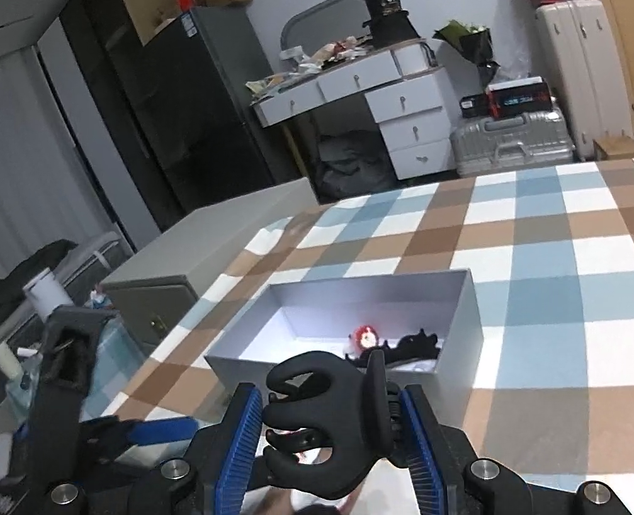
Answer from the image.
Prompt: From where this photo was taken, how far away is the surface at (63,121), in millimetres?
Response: Approximately 2679 mm

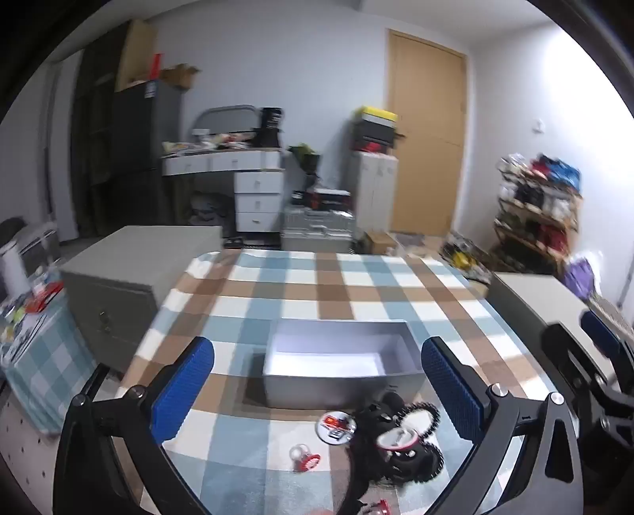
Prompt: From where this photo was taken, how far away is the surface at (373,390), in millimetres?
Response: Approximately 229 mm

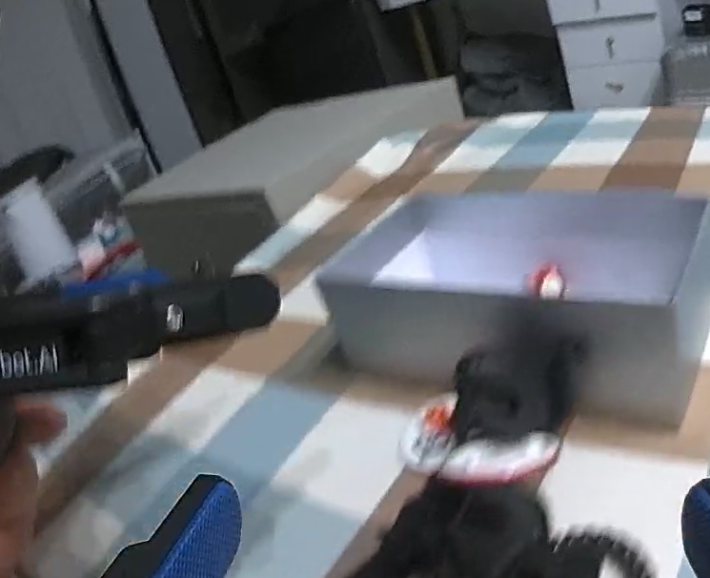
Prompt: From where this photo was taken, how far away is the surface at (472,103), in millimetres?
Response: Approximately 2026 mm

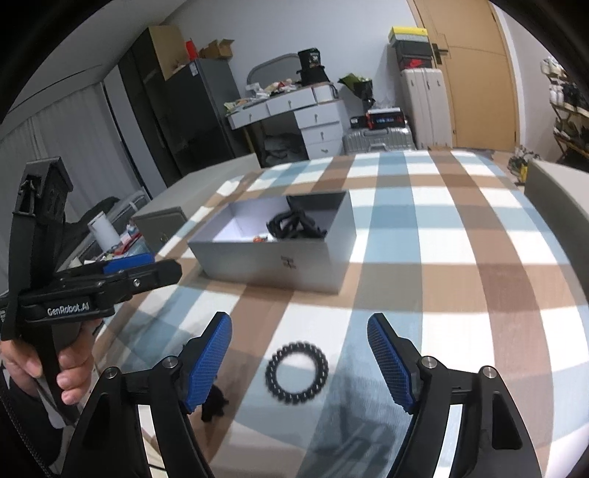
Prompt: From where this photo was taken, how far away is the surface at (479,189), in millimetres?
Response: Approximately 280 mm

